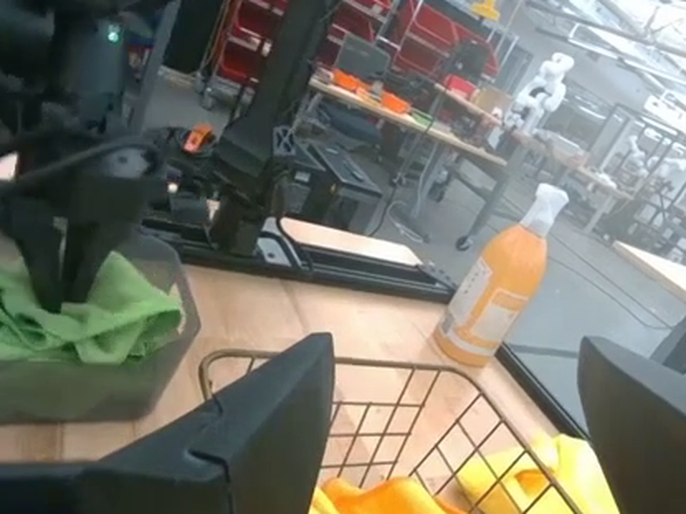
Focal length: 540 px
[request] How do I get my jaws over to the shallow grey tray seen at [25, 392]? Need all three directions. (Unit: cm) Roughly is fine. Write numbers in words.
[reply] left: twenty-six centimetres, down: fourteen centimetres and forward: nineteen centimetres
